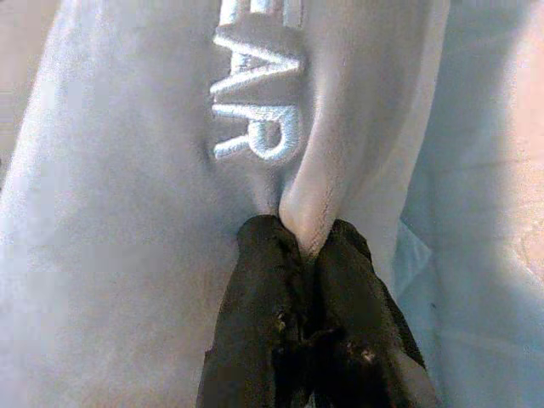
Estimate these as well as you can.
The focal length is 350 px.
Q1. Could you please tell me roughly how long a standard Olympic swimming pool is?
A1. A standard Olympic swimming pool is 50 metres long.

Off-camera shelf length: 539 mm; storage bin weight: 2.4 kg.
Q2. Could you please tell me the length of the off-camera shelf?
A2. The off-camera shelf is 539 mm long.

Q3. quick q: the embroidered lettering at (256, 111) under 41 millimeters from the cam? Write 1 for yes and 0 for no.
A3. 0

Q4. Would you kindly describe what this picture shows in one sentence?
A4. Two black gripper fingers are pinching a fold of smooth grey fabric with pale embroidered letters, with light blue fabric to the right.

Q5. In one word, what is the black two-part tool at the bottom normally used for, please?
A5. Gripping

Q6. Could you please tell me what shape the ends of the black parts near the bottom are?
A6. The ends are rounded.

